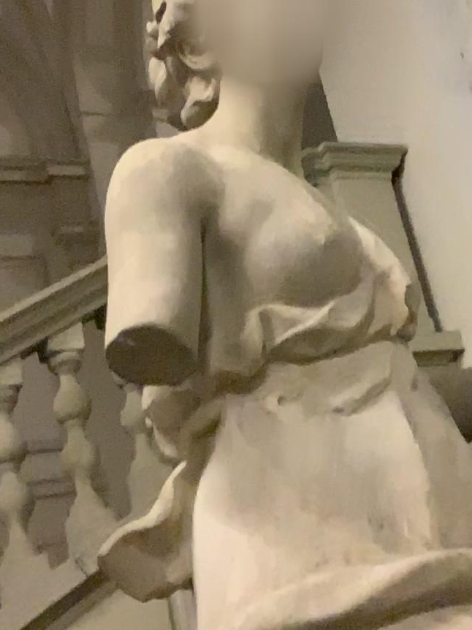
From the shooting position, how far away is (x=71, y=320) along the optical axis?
4208 mm

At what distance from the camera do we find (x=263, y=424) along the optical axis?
224 cm

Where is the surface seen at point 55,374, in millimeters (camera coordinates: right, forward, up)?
(-611, 4044, -202)

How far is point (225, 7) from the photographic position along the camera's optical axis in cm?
257

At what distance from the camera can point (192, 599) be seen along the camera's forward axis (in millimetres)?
2094

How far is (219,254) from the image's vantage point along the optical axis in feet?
7.53

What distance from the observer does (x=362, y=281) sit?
230 centimetres

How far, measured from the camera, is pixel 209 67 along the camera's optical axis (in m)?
2.63

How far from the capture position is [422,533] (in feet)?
6.97

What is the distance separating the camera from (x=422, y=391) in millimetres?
2367

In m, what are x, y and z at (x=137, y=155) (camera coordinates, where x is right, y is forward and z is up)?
(-0.20, 2.34, 0.32)

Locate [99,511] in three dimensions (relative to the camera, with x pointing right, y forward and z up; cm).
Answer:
(-44, 388, -64)
